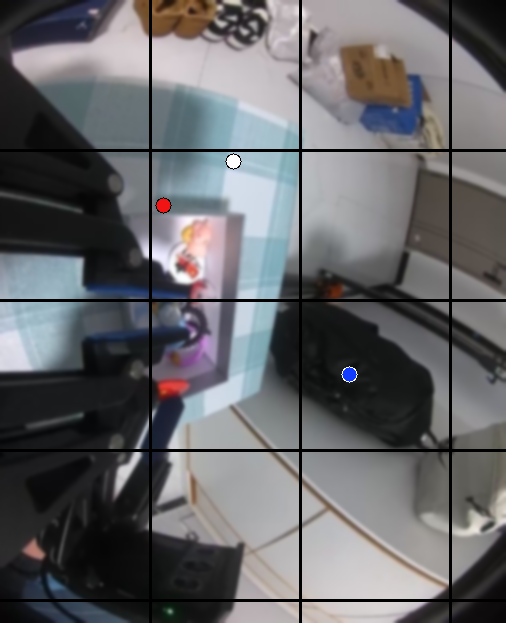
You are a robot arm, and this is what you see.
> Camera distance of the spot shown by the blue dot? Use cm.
42.9
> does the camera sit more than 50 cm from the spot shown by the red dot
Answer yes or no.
no
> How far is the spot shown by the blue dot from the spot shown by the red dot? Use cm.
43.1
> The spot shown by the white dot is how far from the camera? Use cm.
21.7
